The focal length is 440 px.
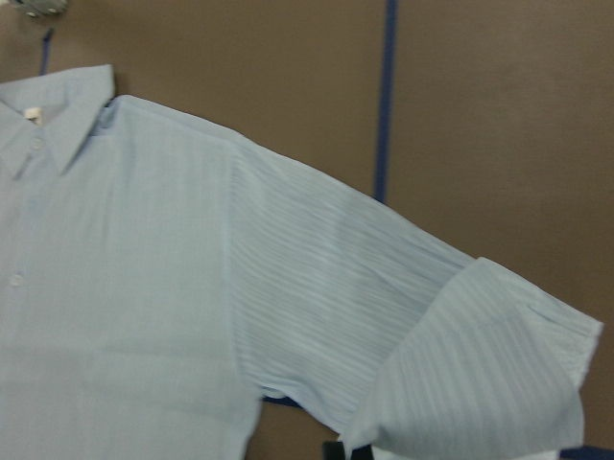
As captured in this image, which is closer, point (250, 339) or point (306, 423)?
point (306, 423)

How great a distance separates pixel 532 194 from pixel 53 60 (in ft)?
1.68

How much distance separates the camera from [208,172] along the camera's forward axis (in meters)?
0.40

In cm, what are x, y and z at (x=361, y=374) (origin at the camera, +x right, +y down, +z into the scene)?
(3.8, 10.5, 32.0)

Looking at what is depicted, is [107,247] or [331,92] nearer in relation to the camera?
[331,92]

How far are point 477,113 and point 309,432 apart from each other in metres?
0.27

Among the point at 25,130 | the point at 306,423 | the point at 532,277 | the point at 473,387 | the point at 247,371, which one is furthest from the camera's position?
the point at 25,130

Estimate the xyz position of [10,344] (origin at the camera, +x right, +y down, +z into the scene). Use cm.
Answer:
(-29.5, 11.5, 43.7)

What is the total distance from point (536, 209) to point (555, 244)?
0.03 m

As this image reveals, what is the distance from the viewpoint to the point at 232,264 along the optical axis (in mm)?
362

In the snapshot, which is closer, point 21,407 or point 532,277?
point 532,277

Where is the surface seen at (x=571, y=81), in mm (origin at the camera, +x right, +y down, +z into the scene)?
(186, -104, 312)

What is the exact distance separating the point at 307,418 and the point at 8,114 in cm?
47.0

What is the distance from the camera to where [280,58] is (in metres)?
0.40

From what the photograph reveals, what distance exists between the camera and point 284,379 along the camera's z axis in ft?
1.11

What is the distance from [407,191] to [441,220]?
3.4cm

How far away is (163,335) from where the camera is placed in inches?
14.78

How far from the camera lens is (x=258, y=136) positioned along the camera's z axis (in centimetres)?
39.0

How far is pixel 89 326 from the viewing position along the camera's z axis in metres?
0.41

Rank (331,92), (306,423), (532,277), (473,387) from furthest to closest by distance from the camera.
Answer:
(331,92) > (306,423) > (532,277) > (473,387)

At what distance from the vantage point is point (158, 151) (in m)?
0.42

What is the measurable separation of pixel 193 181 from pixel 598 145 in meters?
0.32

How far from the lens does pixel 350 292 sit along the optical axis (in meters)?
0.33
